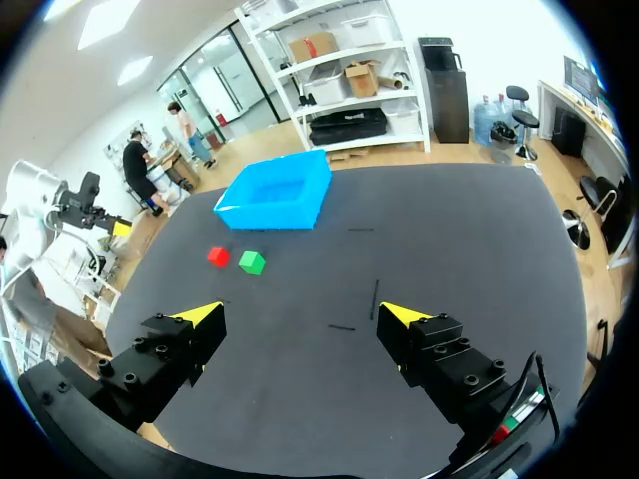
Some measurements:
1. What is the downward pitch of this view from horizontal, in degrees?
47°
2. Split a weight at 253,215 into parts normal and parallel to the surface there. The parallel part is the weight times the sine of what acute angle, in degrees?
87°
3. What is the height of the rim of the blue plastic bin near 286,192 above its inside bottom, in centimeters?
7.1 cm
